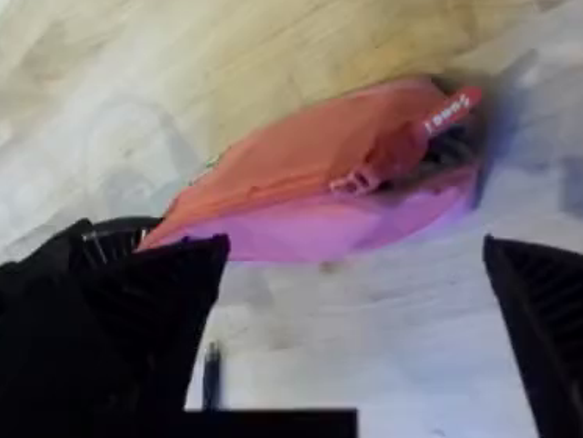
| farther from viewpoint the bag at <311, 191> vs point <236, 330> | Point <236, 330>. |
| farther one between point <239, 38> and point <314, 199> | Point <239, 38>. |
| depth to point <577, 241> | 27.3 centimeters. |
| point <368, 213> vs point <60, 19> nearer camera | Point <368, 213>. |
| sensor-to-point <333, 380> distance | 42.3 centimeters. |
